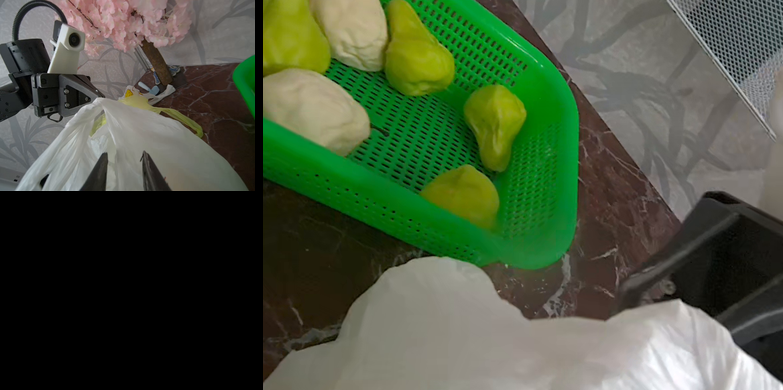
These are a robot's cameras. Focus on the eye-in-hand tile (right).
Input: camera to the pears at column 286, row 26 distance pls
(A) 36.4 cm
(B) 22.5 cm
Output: (A)
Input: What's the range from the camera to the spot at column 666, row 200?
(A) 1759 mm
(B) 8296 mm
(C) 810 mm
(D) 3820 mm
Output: (C)
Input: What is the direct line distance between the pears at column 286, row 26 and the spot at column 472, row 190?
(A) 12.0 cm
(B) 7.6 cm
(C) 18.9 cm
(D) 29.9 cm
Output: (C)
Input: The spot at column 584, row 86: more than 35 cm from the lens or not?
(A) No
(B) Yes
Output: (B)
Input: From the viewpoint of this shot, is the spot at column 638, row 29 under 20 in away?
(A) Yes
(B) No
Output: (B)
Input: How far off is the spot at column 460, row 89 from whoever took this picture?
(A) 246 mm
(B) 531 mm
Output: (B)
